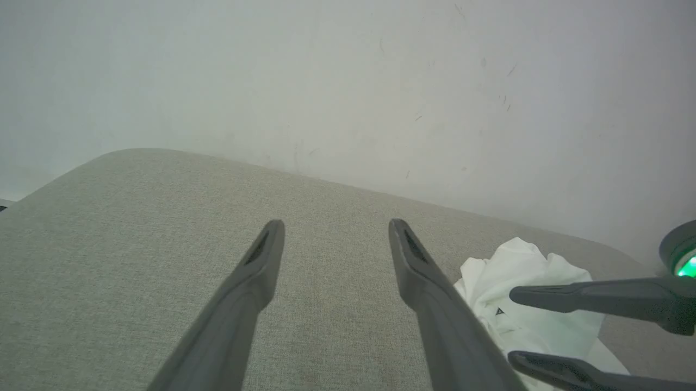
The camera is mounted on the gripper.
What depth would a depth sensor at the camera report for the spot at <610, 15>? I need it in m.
Approximately 0.479 metres.
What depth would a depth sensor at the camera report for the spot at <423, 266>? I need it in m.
Approximately 0.083 metres.
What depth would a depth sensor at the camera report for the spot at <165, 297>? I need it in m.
Approximately 0.211 metres.
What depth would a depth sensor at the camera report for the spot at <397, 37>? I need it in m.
Approximately 0.492 metres.
